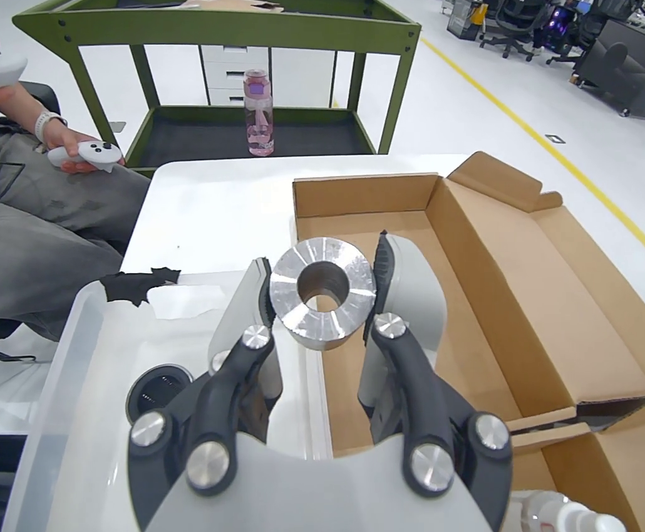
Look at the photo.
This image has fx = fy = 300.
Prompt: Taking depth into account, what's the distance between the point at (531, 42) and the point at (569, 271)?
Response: approx. 4.67 m

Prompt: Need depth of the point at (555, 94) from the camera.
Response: approx. 2.56 m

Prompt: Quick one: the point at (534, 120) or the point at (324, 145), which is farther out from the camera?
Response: the point at (534, 120)

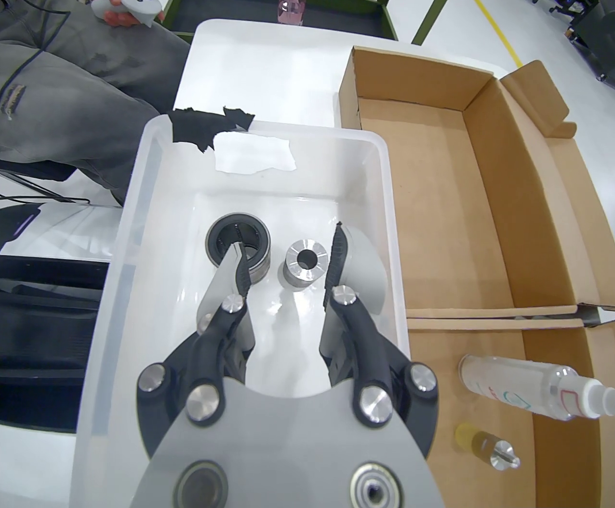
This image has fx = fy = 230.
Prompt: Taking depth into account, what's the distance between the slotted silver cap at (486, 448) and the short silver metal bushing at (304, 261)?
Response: approx. 0.23 m

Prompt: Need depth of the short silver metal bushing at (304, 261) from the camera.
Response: approx. 0.22 m

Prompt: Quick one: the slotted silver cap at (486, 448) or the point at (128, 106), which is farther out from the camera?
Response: the point at (128, 106)

